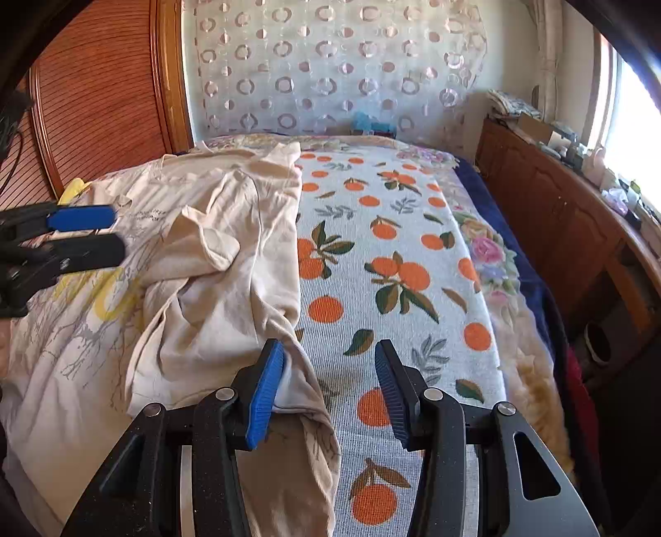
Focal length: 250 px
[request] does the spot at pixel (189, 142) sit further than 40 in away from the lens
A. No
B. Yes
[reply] B
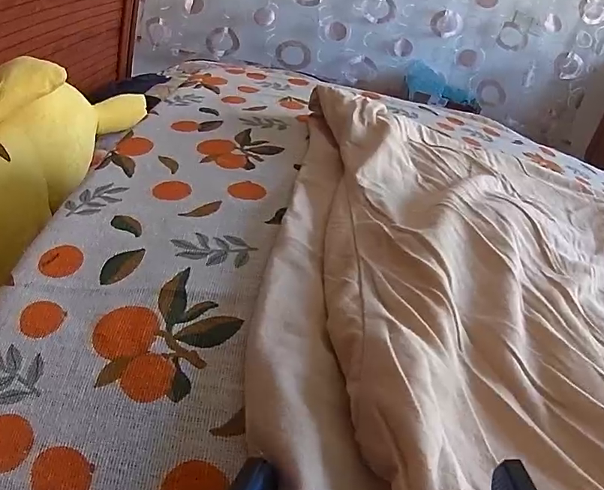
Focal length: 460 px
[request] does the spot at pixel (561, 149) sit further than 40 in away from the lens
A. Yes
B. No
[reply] A
